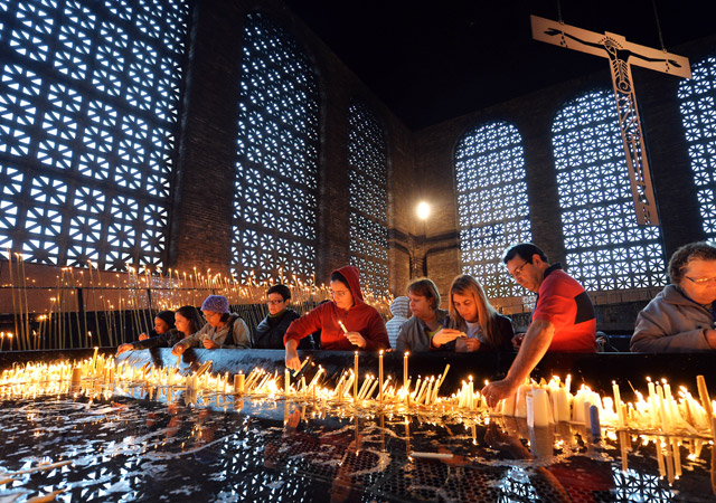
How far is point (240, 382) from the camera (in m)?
2.107
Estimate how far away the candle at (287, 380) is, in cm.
202.0
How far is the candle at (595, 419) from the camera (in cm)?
122.9
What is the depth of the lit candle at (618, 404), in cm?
126.8
